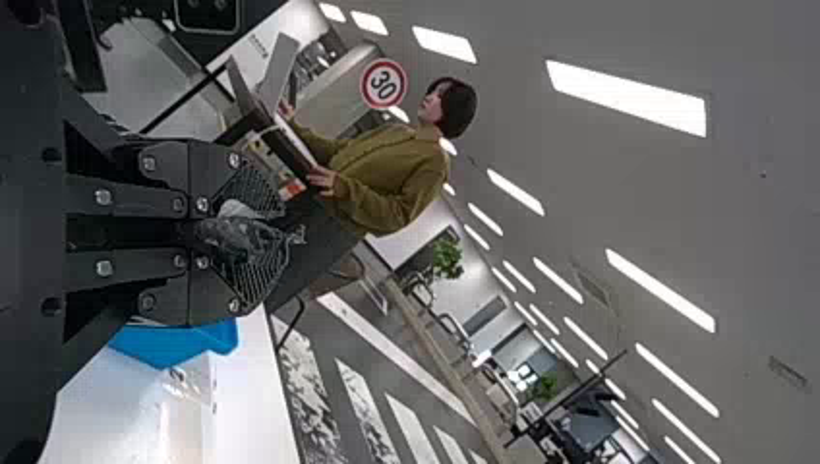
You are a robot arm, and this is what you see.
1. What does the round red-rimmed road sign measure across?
0.42 m
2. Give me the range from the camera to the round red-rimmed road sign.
3.76 m
